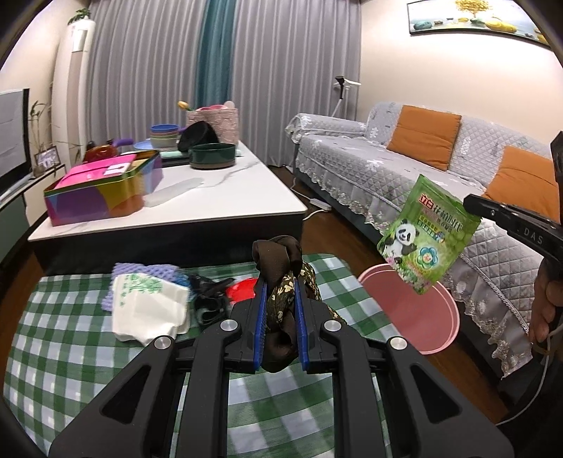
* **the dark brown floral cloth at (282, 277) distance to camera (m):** 0.113
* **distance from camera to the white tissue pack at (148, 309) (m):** 0.222
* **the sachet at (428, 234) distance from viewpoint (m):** 0.212
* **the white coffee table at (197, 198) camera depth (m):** 0.386
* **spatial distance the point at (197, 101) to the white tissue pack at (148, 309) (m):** 1.998
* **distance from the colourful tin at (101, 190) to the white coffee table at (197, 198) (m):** 0.188
